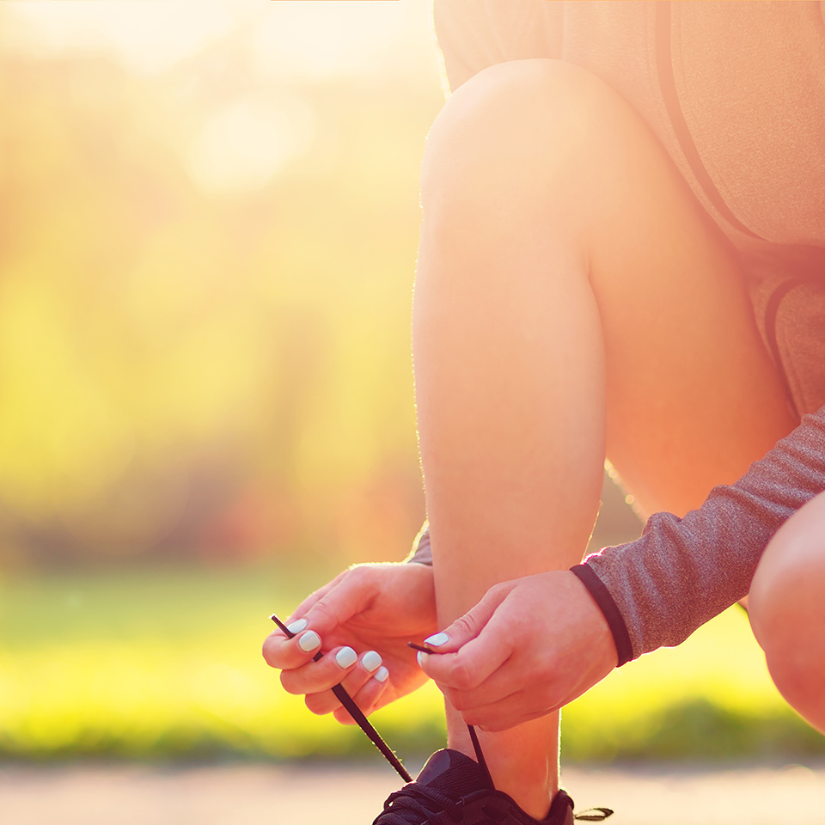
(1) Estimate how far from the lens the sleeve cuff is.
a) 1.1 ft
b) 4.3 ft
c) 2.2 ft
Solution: b
